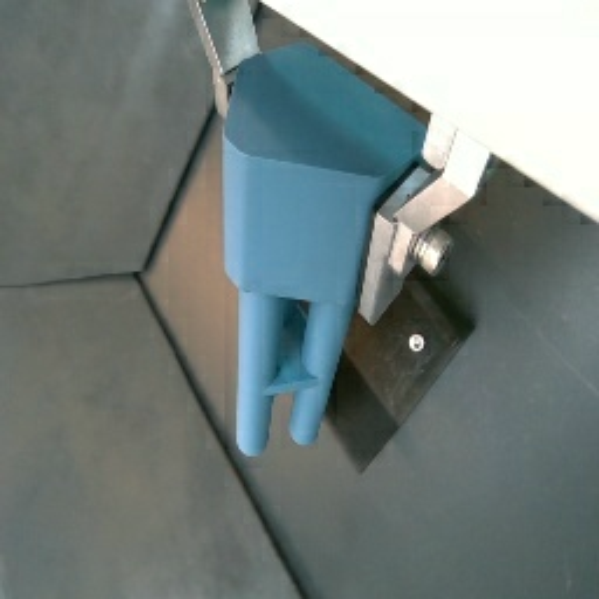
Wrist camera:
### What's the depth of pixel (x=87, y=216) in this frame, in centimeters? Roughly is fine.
41 cm

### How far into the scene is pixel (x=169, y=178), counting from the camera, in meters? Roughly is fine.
0.40 m

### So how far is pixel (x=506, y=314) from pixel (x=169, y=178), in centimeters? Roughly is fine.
33 cm

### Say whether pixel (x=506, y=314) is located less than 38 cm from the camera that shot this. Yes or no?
yes

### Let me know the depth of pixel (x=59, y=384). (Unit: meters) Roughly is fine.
0.39 m

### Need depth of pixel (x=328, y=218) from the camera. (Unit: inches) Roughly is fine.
5 in

